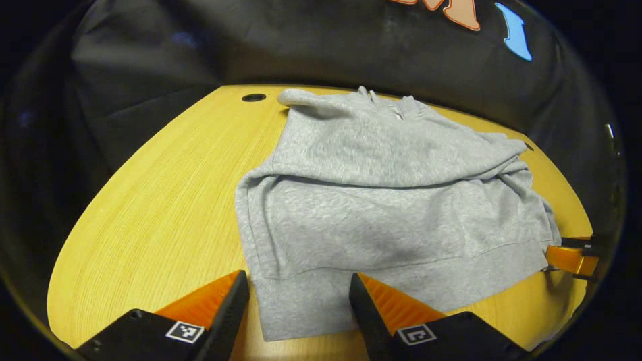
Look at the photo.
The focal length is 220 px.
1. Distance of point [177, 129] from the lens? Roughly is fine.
0.32 metres
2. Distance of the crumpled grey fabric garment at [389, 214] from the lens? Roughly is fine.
0.19 metres
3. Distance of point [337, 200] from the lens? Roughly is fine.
0.20 metres
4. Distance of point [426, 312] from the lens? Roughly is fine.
0.08 metres
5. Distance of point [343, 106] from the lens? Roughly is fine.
0.25 metres
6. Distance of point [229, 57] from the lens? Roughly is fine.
0.44 metres
